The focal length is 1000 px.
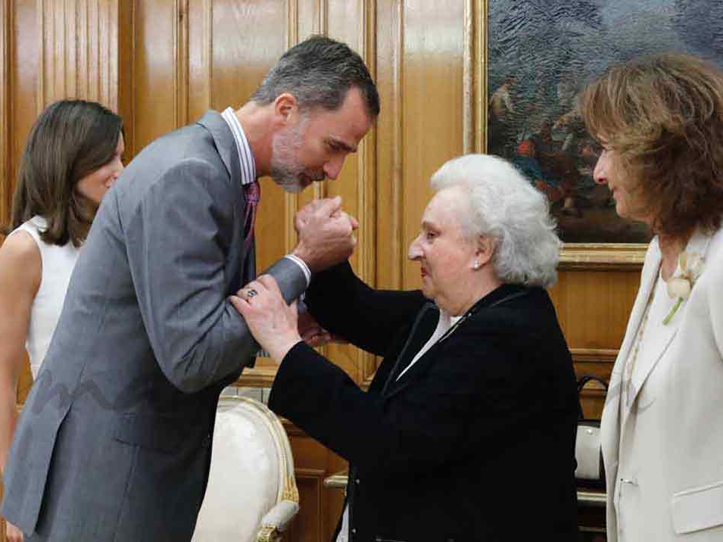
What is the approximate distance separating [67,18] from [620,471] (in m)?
2.84

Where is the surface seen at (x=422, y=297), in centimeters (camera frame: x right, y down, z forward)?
(16, 7, 262)

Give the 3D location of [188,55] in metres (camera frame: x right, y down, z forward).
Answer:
(-0.67, -0.83, 3.88)

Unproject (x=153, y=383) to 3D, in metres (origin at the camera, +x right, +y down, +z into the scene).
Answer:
(-0.39, 0.21, 1.86)

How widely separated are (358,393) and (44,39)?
252 cm

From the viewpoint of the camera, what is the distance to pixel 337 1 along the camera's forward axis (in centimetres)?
362

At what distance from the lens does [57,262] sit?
266cm

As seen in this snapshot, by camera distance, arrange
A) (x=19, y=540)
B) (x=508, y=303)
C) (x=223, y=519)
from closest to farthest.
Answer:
(x=508, y=303) → (x=19, y=540) → (x=223, y=519)

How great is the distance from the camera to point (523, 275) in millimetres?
2161

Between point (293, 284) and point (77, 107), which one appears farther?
point (77, 107)

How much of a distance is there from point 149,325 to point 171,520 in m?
0.44

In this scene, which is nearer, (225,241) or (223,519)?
(225,241)

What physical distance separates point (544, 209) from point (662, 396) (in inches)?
21.6

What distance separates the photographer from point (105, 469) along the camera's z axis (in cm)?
185

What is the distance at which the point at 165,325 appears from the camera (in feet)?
5.57

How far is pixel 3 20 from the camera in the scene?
3957 mm

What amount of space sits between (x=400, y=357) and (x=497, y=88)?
143 centimetres

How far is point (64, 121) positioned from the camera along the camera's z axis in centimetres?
279

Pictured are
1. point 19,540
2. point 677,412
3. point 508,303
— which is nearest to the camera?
point 677,412

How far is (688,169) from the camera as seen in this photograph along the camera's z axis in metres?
1.85

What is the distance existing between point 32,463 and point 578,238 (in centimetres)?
209

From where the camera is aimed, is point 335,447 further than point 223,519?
No

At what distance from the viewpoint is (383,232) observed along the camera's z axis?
3637 millimetres
